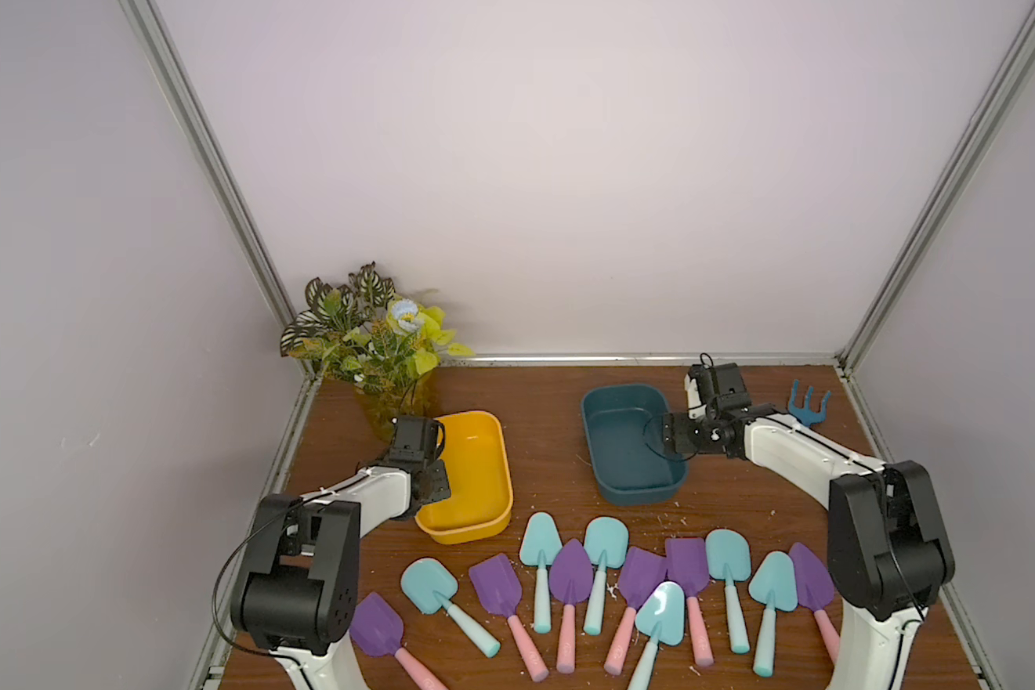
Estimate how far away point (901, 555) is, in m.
0.537
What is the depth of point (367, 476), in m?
0.665
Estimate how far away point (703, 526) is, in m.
0.979
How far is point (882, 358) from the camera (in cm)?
117.4
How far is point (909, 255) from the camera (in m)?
1.022
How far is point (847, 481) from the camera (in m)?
0.547
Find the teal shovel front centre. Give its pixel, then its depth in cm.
(664, 601), 88.3 cm
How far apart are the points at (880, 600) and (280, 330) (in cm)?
93.0
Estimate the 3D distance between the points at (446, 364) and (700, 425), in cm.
61.8
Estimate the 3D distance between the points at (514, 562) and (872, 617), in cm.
53.9
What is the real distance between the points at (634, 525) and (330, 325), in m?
0.638
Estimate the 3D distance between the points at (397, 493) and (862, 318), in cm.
99.8
